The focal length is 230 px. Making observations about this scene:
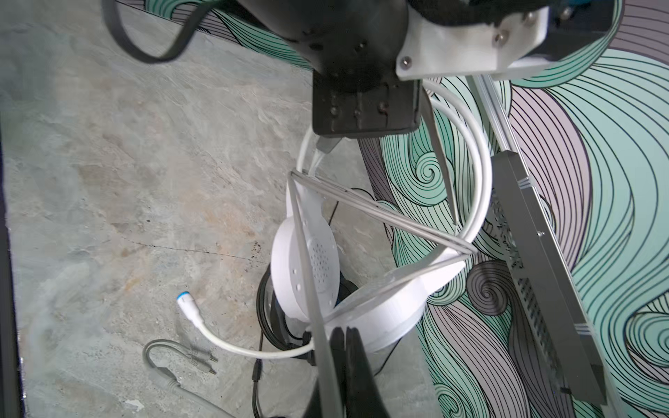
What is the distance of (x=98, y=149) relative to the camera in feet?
1.159

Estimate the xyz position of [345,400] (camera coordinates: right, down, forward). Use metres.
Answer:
(0.000, 0.050, 0.065)

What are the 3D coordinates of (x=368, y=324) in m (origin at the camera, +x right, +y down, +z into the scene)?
(0.020, 0.089, 0.187)

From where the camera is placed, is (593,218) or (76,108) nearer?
(76,108)

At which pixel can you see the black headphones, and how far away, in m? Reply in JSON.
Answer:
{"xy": [262, 307], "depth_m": 0.434}

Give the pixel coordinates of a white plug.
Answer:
(189, 307)

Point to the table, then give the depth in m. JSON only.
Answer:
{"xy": [108, 180], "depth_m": 0.351}

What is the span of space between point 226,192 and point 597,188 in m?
0.712

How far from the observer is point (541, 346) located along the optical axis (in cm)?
40.5

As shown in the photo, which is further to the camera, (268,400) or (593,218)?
(593,218)

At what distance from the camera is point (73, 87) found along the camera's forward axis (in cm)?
35.6

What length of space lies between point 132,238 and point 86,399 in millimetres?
183

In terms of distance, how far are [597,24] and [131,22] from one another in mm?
655

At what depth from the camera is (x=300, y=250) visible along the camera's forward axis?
217mm

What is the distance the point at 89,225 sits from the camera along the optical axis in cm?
32.4

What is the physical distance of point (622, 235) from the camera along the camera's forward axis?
0.428 metres

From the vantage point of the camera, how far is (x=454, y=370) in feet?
2.200

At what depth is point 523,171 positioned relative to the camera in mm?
492

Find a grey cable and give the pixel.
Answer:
(165, 378)

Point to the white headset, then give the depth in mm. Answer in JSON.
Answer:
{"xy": [321, 259], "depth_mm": 252}

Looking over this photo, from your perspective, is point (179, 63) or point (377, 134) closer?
point (377, 134)

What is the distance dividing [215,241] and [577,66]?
74.7cm
